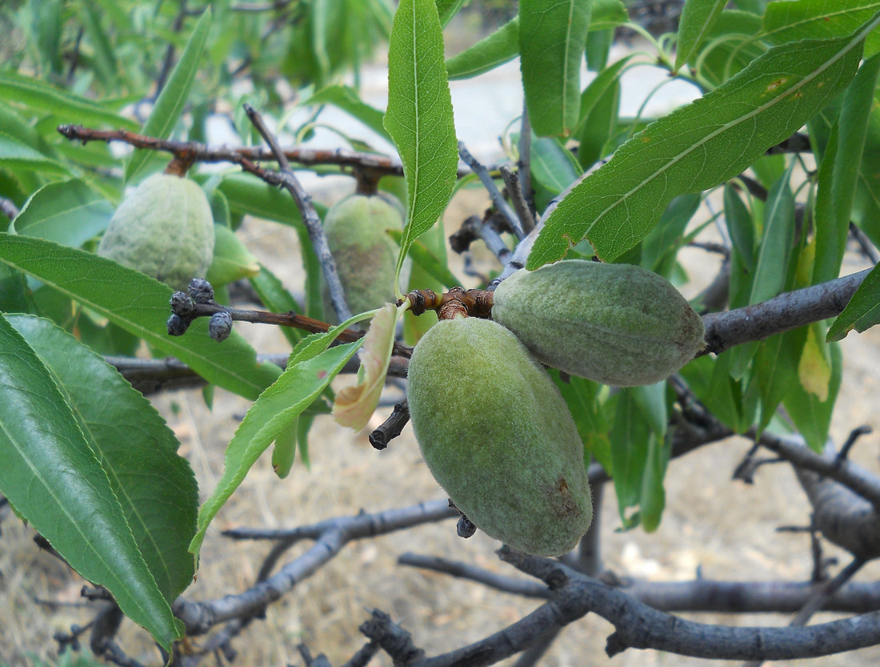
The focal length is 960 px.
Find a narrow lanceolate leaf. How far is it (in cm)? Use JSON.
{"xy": [126, 450], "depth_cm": 15.9}
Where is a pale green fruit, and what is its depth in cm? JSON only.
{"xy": [498, 435], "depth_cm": 12.9}
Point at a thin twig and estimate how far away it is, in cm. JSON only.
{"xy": [306, 215], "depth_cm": 18.7}
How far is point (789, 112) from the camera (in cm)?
13.7
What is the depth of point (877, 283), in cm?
13.3
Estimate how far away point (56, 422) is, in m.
0.145
